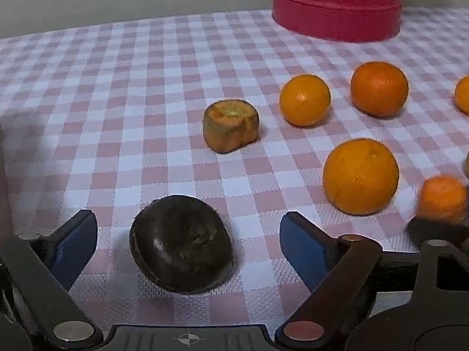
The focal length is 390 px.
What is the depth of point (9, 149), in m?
0.250
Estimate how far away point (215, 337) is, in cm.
6.0
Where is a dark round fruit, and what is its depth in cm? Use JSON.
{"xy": [182, 247], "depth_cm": 14.4}
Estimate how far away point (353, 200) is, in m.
0.169
